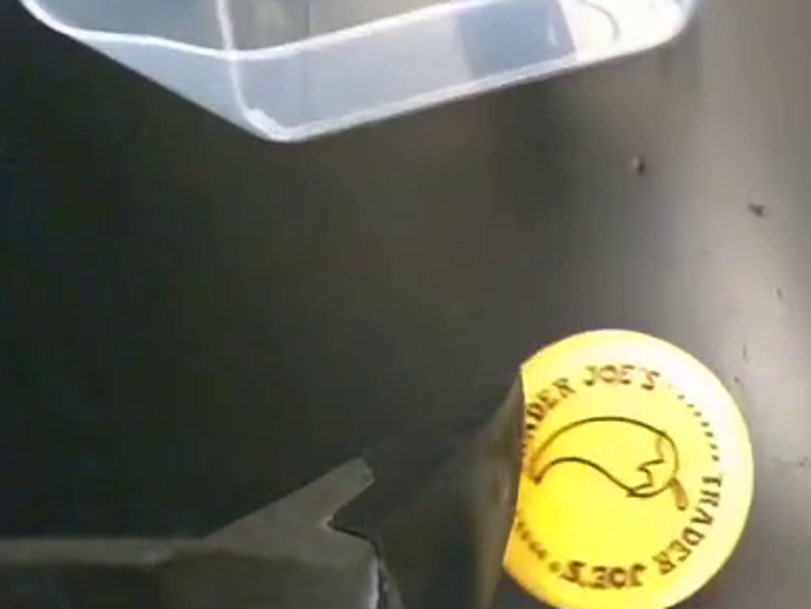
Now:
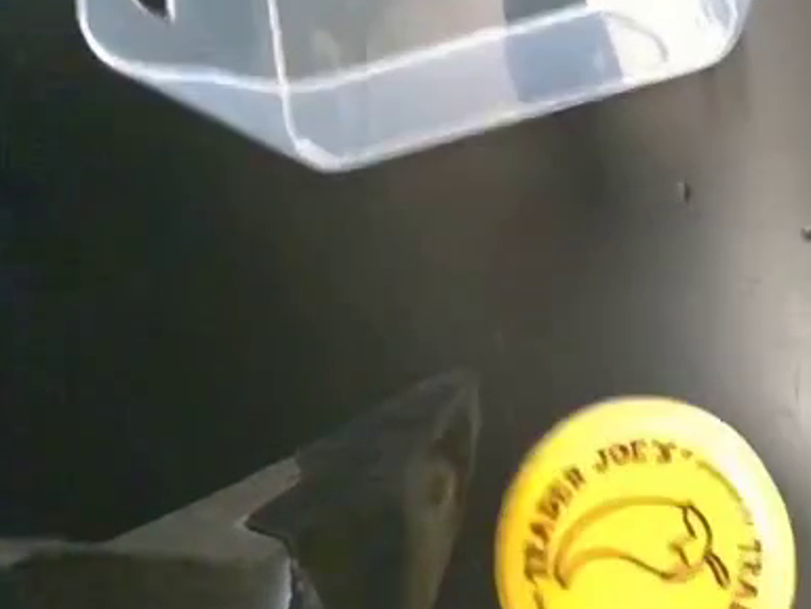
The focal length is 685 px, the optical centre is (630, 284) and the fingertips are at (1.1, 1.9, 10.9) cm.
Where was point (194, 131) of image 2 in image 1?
[140, 105]
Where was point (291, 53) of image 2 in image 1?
[238, 21]
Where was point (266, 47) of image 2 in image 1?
[211, 13]
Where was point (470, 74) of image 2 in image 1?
[422, 47]
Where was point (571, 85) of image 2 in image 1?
[524, 60]
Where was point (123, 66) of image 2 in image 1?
[61, 26]
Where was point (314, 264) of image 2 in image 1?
[268, 235]
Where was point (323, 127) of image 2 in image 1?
[274, 97]
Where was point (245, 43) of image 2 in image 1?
[189, 8]
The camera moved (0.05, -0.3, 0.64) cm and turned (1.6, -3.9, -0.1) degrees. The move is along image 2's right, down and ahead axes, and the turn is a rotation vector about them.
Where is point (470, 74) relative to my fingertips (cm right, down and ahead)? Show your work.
In image 1: (422, 47)
Lens distortion: small
Corrected for the turn = (422, 47) rotated by (-1.6, 3.9, 0.1) degrees = (474, 72)
Disparity in x = 474 − 470 = 4 px, too small to triangulate
Estimated depth ≈ 20.4 cm
Right of the camera = (x − centre x) × depth / focal length = (470 − 630) × 20.4 / 685 = -4.8 cm
Down from the camera = (y − centre y) × depth / focal length = (74 − 284) × 20.4 / 685 = -6.3 cm
From the fingertips = (right, down, depth) − fingertips = (-4.8, -6.3, 20.4) − (1.1, 1.9, 10.9) = (-5.9, -8.2, 9.5) cm
Between the fingers? no
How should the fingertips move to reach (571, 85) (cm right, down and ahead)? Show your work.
In image 1: (524, 60)
Lens distortion: small
Corrected for the turn = (524, 60) rotated by (-1.6, 3.9, 0.1) degrees = (572, 83)
Disparity in y = 83 − 85 = -2 px, too small to triangulate
Estimated depth ≈ 23.3 cm
Right of the camera = (x − centre x) × depth / focal length = (571 − 630) × 23.3 / 685 = -2.0 cm
Down from the camera = (y − centre y) × depth / focal length = (85 − 284) × 23.3 / 685 = -6.8 cm
From the fingertips = (right, down, depth) − fingertips = (-2.0, -6.8, 23.3) − (1.1, 1.9, 10.9) = (-3.1, -8.7, 12.4) cm
Between the fingers? no
